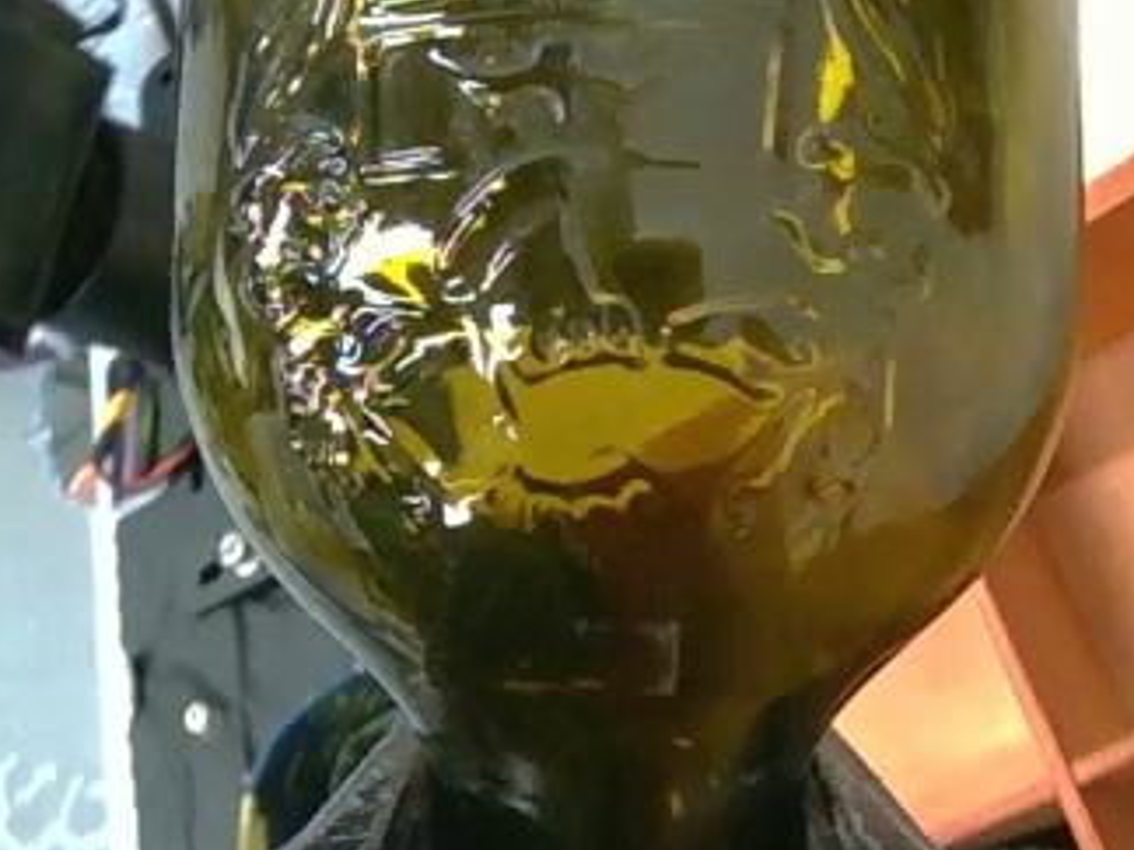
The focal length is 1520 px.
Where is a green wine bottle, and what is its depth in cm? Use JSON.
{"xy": [635, 162], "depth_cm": 9.5}
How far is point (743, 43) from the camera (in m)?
0.096
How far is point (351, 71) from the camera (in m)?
0.100
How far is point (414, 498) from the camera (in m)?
0.099
